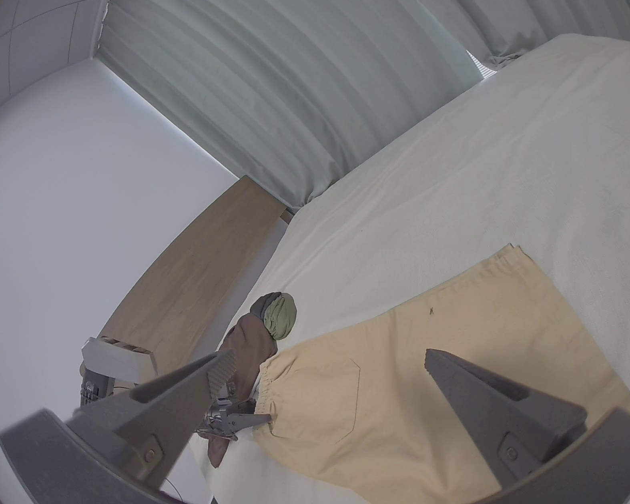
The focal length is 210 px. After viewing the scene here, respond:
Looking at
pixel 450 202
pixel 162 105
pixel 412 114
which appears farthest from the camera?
pixel 162 105

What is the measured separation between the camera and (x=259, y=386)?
407 millimetres

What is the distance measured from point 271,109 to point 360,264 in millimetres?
1107

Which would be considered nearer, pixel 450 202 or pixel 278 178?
pixel 450 202

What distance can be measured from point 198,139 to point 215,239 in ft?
2.600

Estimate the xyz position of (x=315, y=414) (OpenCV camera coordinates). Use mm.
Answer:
(-3, 248, 268)

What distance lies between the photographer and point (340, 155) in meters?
1.158

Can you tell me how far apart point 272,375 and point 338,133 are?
116.3 cm

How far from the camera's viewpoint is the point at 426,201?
0.409m

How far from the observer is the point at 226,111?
1115 millimetres

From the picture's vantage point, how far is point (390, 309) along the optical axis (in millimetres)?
303

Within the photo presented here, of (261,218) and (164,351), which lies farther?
(261,218)

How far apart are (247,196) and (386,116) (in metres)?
0.995

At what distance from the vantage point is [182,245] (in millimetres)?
994

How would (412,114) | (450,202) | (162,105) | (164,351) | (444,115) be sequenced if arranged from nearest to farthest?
1. (450,202)
2. (444,115)
3. (164,351)
4. (412,114)
5. (162,105)

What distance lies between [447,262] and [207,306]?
1026 mm

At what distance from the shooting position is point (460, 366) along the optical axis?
0.198 ft

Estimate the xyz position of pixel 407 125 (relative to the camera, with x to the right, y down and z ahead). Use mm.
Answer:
(472, -656, 909)

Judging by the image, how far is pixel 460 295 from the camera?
22.4 centimetres

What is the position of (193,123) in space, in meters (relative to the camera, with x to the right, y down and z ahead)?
(-0.859, -0.882, 1.187)

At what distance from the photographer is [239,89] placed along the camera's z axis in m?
0.996

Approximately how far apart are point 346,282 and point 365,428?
293 millimetres

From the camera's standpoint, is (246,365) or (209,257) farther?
(209,257)
